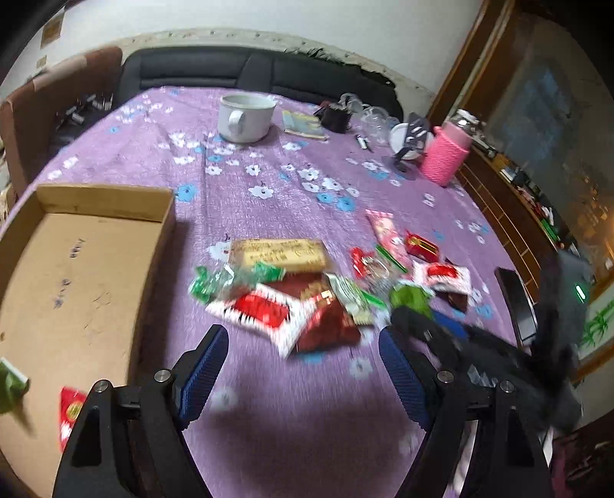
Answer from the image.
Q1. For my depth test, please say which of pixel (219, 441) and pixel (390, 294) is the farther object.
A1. Pixel (390, 294)

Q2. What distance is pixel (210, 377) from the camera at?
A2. 3.4 inches

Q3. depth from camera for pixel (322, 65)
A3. 39.9 inches

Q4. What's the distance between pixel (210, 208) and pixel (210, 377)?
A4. 6.9 inches

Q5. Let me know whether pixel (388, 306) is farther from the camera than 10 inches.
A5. No

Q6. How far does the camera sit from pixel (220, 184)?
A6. 9.5 inches

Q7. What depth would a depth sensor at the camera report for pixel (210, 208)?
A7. 8.6 inches

